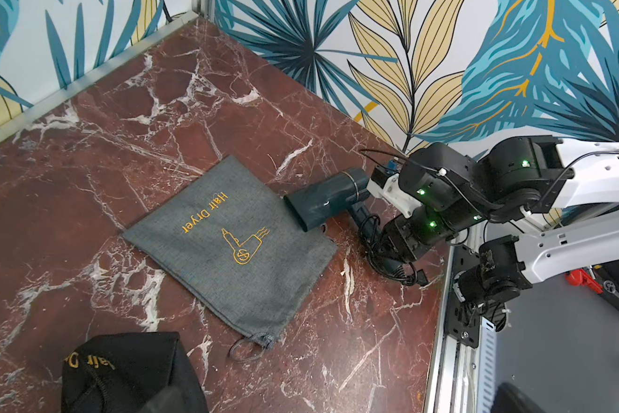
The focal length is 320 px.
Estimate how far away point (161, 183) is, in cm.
49.2
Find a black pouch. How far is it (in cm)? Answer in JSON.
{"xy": [118, 369], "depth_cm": 29.5}
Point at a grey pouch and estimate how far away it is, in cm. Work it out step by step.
Position in the image: (224, 236)
Opposite edges: (176, 195), (302, 300)
Apparent size = sqrt((302 - 176)^2 + (300 - 195)^2) = 164 px
Physical size: about 24.6 cm
Distance from the camera = focal length * physical size / apparent size = 320 * 24.6 / 164 = 48.0 cm
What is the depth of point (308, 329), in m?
0.480
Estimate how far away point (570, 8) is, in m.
0.527
